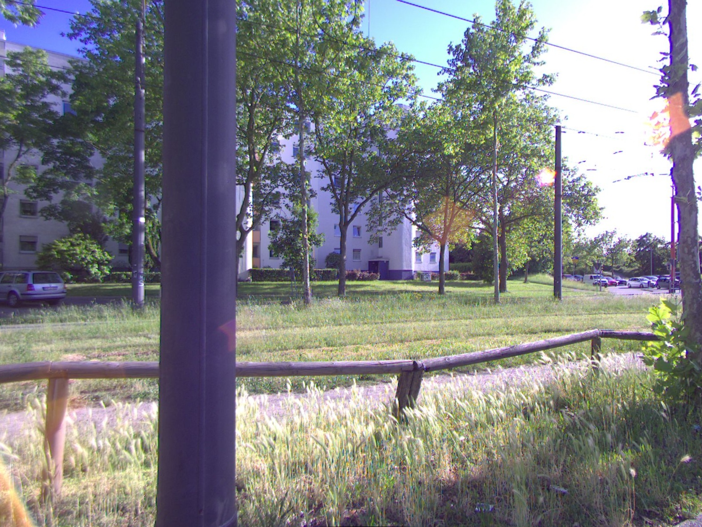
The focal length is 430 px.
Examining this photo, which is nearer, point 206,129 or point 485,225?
point 206,129

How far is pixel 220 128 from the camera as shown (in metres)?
1.94

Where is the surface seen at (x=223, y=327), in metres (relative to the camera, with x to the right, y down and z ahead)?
(-2.90, 1.41, 9.94)

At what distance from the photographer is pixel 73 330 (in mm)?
9479

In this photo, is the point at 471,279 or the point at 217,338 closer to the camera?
the point at 217,338

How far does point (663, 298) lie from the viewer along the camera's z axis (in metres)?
4.17

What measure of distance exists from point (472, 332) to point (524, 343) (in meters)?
1.87

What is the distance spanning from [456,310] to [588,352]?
675 cm

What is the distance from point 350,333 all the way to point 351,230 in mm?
48075

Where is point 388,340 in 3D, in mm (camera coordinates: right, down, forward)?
(743, 1438, 8383)

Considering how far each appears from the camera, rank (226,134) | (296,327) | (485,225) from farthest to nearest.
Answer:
(485,225) → (296,327) → (226,134)

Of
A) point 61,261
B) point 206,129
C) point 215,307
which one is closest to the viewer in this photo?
point 206,129

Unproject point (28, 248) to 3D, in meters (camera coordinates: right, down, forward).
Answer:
(-26.06, -1.13, 36.10)

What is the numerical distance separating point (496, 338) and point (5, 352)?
8.33 m

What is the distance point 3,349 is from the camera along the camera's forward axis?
7.10 m

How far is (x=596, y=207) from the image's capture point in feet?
107

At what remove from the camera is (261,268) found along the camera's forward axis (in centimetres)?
4130

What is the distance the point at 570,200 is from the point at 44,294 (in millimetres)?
31088

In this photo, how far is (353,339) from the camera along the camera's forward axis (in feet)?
28.0

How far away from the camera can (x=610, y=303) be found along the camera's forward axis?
56.9 ft

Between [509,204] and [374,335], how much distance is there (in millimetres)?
28477

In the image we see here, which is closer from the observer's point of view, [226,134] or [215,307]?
[226,134]

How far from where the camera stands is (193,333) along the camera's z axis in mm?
9205
